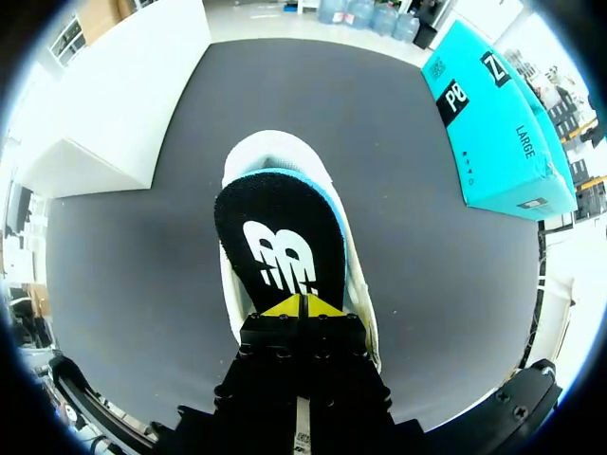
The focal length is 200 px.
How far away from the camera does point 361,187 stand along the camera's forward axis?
0.673 feet

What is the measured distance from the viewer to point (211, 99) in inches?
8.28

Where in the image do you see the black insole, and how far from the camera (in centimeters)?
(283, 248), 8.8 centimeters

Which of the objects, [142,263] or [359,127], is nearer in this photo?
[142,263]

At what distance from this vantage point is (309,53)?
0.785ft

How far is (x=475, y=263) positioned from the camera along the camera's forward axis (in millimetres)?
205

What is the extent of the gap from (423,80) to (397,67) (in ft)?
0.182

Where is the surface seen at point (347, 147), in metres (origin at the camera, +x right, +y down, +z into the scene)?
(0.048, -0.086, 0.212)

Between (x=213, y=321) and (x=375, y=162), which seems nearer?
(x=213, y=321)

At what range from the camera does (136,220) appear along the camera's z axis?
0.582 ft

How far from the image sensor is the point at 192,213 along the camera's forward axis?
0.608 feet

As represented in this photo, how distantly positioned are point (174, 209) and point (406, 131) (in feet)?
0.988

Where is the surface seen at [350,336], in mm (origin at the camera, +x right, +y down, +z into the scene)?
(17, 41, 64)

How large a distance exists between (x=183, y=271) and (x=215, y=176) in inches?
4.13

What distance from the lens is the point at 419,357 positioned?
0.584 feet

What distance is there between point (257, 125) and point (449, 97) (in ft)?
0.971

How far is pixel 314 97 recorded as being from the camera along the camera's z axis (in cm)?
22.1

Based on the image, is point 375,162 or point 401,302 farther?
point 375,162
